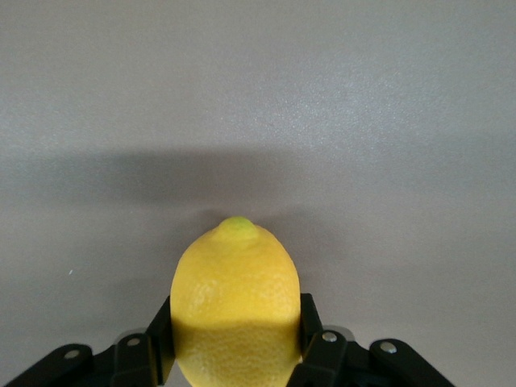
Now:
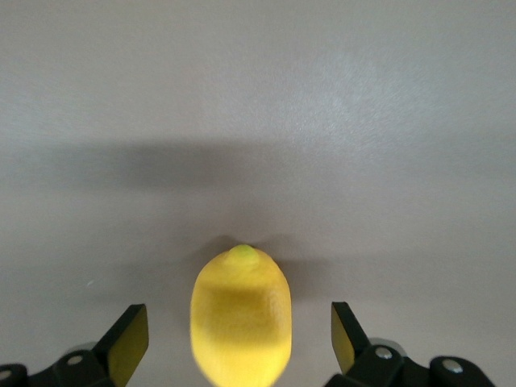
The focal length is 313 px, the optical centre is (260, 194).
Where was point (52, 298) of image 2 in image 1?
[25, 294]
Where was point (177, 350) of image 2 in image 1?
hidden
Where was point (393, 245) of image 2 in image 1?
[423, 224]
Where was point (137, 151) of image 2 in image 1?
[123, 116]
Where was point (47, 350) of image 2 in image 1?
[19, 355]
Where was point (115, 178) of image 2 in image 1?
[98, 149]
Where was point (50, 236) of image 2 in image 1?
[22, 220]
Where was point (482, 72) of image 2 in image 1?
out of view
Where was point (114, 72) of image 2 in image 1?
[95, 23]
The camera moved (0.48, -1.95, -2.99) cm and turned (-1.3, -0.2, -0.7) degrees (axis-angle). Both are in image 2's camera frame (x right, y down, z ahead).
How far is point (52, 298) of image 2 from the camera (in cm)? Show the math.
In image 1: (25, 294)
Lens distortion: small
Without the rotation = (25, 294) rotated by (1.3, 0.2, 0.7) degrees = (27, 283)
Disparity in x = 27 - 52 = -25 px
Pixels from centre = 27 - 260 = -233 px
Depth = (focal length * move right - pixels from centre * move ahead) / disparity = (313 * 0.48 - (-233) * (-2.99)) / (-25) = (150.24 - 696.67) / (-25) = -546.43 / (-25) = 21.9 cm
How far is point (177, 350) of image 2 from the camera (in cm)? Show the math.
In image 1: hidden, so can't triangulate
Depth by eye ≈ 22.5 cm
